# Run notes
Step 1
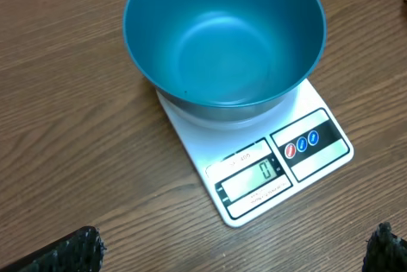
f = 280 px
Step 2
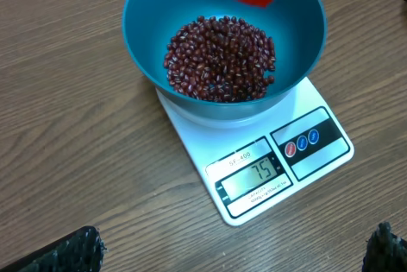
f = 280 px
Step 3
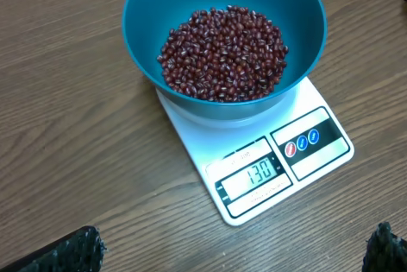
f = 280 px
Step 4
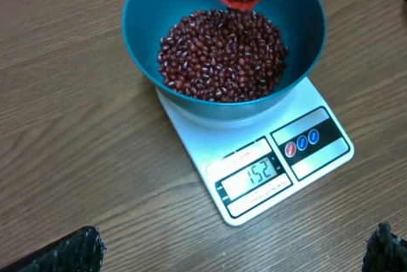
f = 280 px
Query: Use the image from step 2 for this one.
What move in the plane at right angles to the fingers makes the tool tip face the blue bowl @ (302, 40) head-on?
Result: That's 0.059 meters right and 0.044 meters up.
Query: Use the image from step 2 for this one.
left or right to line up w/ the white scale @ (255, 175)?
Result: Pretty sure it's right.
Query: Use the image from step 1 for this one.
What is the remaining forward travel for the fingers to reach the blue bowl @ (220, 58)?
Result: Around 0.227 meters to go.
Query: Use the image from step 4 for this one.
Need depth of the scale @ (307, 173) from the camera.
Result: It's about 0.274 meters away.
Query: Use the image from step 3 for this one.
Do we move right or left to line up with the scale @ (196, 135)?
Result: Left for the scale @ (196, 135).
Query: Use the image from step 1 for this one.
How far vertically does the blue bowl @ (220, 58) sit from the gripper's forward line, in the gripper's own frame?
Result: Moving 0.025 meters up aligns it.
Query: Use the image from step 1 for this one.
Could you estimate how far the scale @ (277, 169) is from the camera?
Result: Roughly 0.273 meters from the viewpoint.
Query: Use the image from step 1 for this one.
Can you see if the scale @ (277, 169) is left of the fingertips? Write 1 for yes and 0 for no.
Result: 0
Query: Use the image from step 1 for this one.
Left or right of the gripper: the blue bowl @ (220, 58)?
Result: Hmm, left.
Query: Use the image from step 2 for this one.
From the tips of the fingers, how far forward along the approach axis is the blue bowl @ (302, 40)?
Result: The blue bowl @ (302, 40): 0.208 meters.
